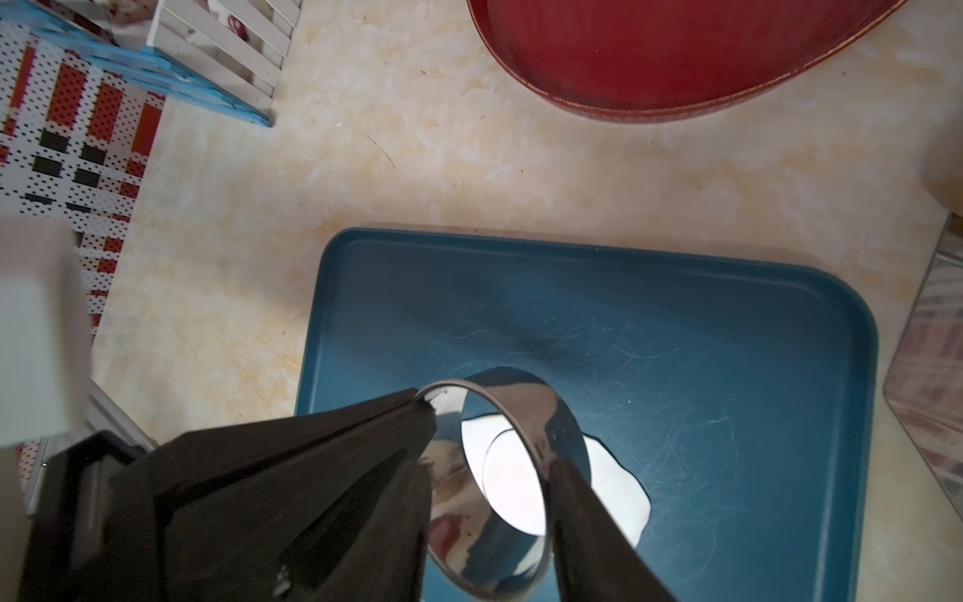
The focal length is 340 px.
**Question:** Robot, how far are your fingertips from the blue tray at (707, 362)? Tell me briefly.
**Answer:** approx 172 millimeters

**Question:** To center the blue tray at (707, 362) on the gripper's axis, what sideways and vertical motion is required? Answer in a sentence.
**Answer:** It's 133 millimeters right and 36 millimeters down in the gripper's frame.

